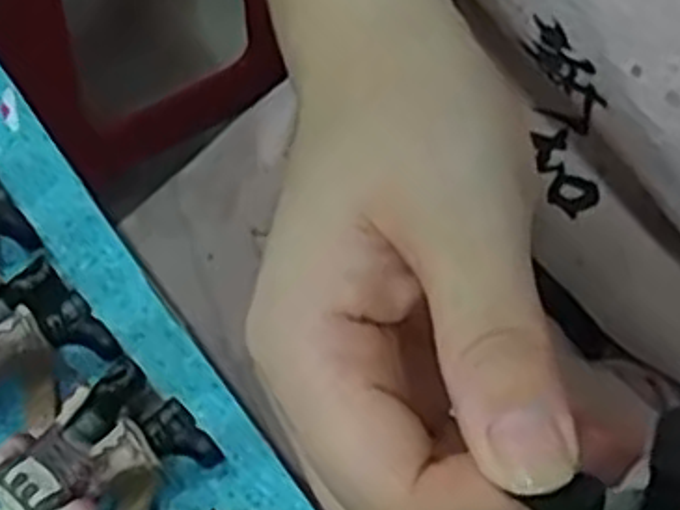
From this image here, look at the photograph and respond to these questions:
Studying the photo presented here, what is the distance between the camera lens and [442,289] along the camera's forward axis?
190mm

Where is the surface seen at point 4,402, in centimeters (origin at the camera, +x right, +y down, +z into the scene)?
(-8.6, 3.8, 26.2)

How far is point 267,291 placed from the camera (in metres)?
0.20

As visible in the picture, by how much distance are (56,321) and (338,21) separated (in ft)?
0.33

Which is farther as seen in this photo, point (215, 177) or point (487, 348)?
point (215, 177)

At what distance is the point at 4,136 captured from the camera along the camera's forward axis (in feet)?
1.02

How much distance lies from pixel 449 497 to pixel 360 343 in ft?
0.11

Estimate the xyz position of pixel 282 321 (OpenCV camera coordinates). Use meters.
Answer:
(-0.011, 0.012, 0.194)

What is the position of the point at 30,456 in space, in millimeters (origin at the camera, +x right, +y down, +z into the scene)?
(-73, 47, 238)

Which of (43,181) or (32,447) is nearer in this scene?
(32,447)

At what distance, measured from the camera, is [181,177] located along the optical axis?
533mm

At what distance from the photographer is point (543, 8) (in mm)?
254

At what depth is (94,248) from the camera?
0.29 m

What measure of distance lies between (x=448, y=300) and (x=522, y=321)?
0.044 ft

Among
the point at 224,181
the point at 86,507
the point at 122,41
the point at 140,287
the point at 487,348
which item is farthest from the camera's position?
the point at 122,41

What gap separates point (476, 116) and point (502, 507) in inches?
2.78

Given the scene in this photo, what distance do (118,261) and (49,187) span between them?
34 millimetres

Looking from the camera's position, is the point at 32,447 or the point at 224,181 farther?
the point at 224,181

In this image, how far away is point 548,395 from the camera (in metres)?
0.18

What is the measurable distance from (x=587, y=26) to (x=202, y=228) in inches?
9.70

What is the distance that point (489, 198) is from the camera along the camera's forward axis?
0.19 metres

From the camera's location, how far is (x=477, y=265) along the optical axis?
18.9 cm

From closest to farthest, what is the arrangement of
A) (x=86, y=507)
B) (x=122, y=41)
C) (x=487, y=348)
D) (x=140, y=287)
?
(x=487, y=348)
(x=86, y=507)
(x=140, y=287)
(x=122, y=41)
